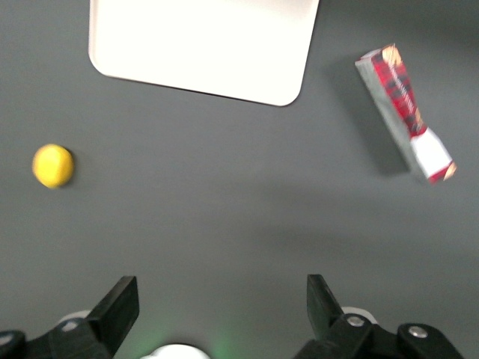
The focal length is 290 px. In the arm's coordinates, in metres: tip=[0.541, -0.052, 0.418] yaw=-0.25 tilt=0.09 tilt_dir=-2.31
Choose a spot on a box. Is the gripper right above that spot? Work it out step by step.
Box: at (405, 113)
Where the gripper would land: (242, 159)
Error right in the picture ≈ 0.267 m
Error up in the picture ≈ 0.086 m
Picture right, in the arm's axes = (cos(yaw), sin(yaw)) = (cos(-0.25), sin(-0.25)) = (0.969, -0.247)
Picture up, in the arm's axes = (-sin(yaw), cos(yaw)) = (0.247, 0.969)
Move = error right × picture right + error up × picture up = 0.267 × (0.969, -0.247) + 0.086 × (0.247, 0.969) = (0.280, 0.017) m
Target = tip + move = (0.541, -0.052) + (0.280, 0.017) = (0.821, -0.035) m
Length of the move = √(0.280² + 0.017²) = 0.281 m
Lined up (within 0.02 m)? 0.281 ≥ 0.02, so no
